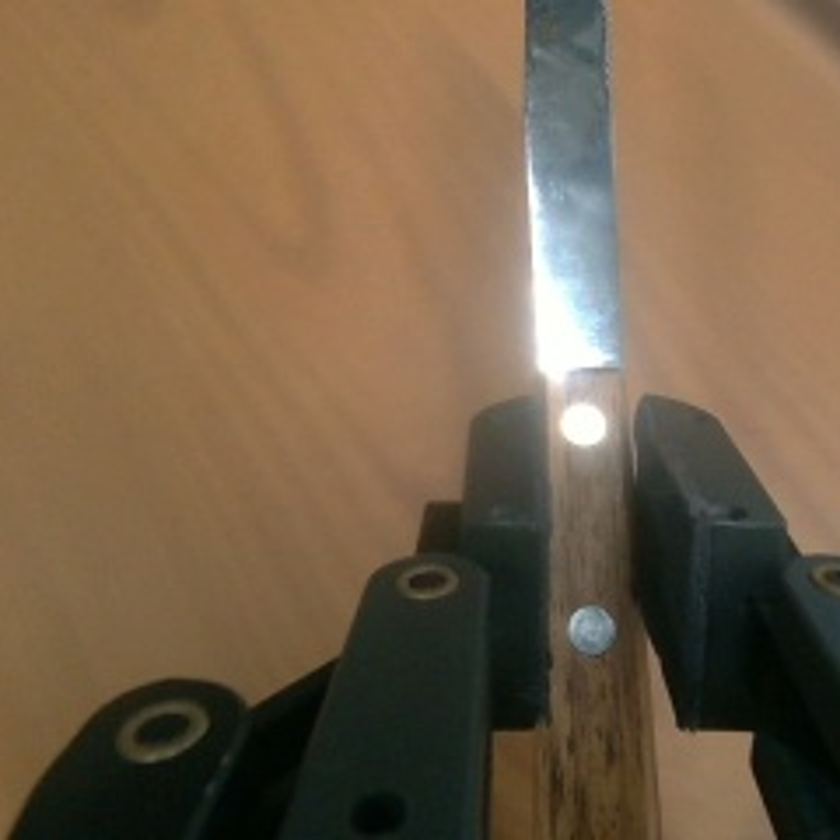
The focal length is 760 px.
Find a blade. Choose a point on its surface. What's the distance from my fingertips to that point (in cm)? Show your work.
Where the fingertips would meet: at (580, 463), depth ≈ 11.2 cm
Blade: at (568, 131), depth ≈ 10.2 cm
Ahead = object depth - fingertip depth = 10.2 - 11.2 = -1.0 cm
Right of the fingertips ≈ -0.2 cm
Down from the fingertips ≈ -4.5 cm
Straight-line distance = √(ahead² + right² + down²) = √((-1.0)² + (-0.2)² + (-4.5)²) = 4.6 cm
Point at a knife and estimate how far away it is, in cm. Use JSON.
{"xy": [596, 750], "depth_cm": 8.2}
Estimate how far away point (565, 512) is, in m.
0.090
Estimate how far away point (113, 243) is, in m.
0.186
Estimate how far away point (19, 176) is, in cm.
19.4
